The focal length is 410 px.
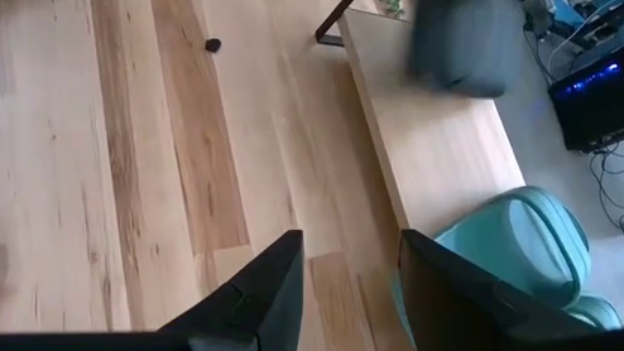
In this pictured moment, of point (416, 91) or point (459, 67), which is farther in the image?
point (416, 91)

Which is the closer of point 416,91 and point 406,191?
point 406,191

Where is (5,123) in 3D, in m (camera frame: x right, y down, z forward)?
(-0.186, -0.032, 0.249)

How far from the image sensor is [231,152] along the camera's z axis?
0.323 metres

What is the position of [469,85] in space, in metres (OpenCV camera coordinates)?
(0.144, -0.083, 0.372)

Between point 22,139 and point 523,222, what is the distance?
1.257ft

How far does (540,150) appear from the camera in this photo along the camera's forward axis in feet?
7.811

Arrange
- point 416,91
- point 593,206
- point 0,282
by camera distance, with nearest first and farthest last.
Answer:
1. point 0,282
2. point 416,91
3. point 593,206

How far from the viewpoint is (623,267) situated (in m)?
2.435

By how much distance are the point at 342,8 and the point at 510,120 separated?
7.413 ft

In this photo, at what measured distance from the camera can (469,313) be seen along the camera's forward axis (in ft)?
0.220

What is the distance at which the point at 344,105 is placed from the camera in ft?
1.336

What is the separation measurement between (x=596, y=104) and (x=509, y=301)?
120.29 inches

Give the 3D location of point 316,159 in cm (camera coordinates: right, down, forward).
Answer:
(0.4, -1.4, 36.4)

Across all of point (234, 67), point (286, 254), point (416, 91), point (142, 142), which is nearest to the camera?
point (286, 254)

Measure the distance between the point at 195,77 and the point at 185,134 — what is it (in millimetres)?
53

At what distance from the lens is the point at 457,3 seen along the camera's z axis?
35.0 centimetres

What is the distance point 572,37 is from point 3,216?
12.196 ft

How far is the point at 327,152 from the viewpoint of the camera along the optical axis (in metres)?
0.374

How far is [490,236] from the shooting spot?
325 millimetres

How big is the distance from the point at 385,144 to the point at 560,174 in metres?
2.504

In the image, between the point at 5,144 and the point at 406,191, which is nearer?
the point at 5,144

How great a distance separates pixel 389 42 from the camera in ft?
1.328
